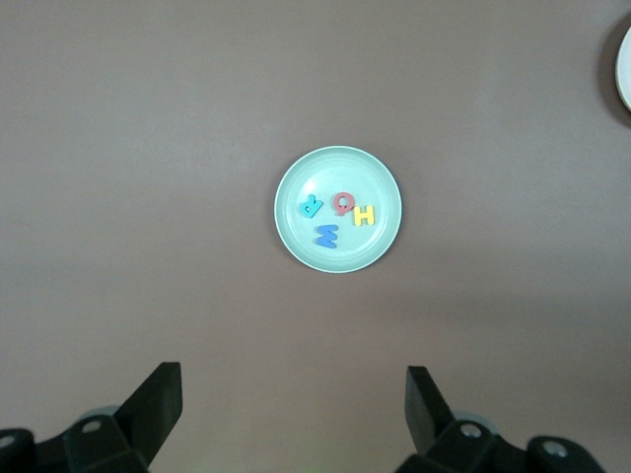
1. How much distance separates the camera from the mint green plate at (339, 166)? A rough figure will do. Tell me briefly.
Along the camera's viewing axis, the mint green plate at (339, 166) is 61 cm out.
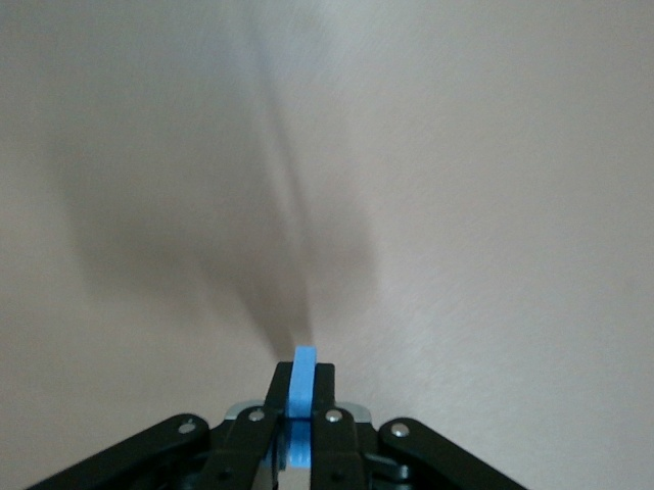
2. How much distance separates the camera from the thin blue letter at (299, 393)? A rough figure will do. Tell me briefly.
Along the camera's viewing axis, the thin blue letter at (299, 393) is 13 cm out.
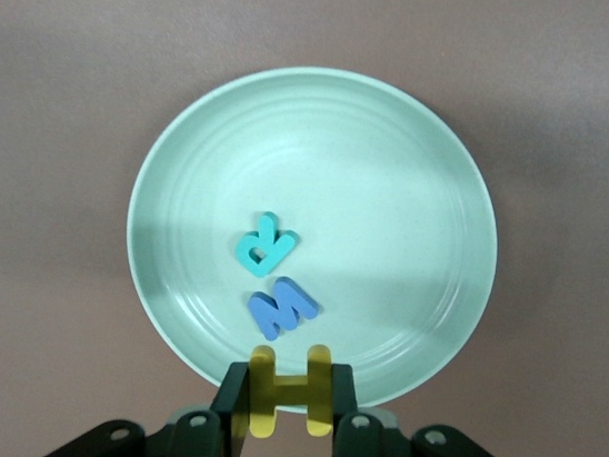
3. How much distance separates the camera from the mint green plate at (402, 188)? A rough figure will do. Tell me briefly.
Along the camera's viewing axis, the mint green plate at (402, 188) is 23 cm out.
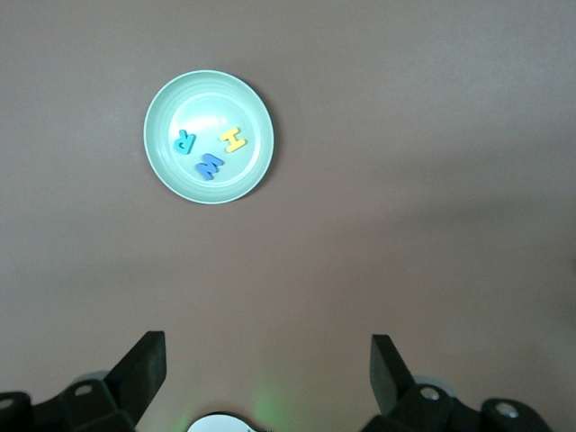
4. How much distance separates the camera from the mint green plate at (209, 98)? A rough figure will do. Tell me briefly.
Along the camera's viewing axis, the mint green plate at (209, 98) is 53 cm out.
